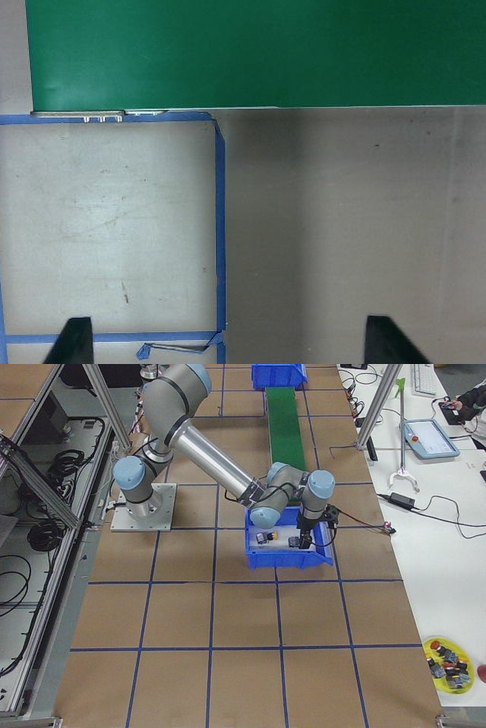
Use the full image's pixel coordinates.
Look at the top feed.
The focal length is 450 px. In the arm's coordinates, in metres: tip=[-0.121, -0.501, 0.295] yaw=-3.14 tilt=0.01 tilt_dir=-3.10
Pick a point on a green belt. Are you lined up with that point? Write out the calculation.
Green belt: pixel (272, 20)
Where the gripper would land: (208, 187)
Error right in the picture ≈ 0.053 m
Error up in the picture ≈ 0.152 m
Picture right, in the arm's axes = (cos(yaw), sin(yaw)) = (cos(-3.14), sin(-3.14)) = (-1.000, -0.002)
Picture up, in the arm's axes = (-sin(yaw), cos(yaw)) = (0.002, -1.000)
Move = error right · picture right + error up · picture up = 0.053 · (-1.000, -0.002) + 0.152 · (0.002, -1.000) = (-0.053, -0.152) m
Goal = tip + move = (-0.121, -0.501) + (-0.053, -0.152) = (-0.174, -0.653) m
Length of the move = √((-0.053)² + (-0.152)²) = 0.161 m
Lined up (within 0.02 m)? 0.161 ≥ 0.02, so no
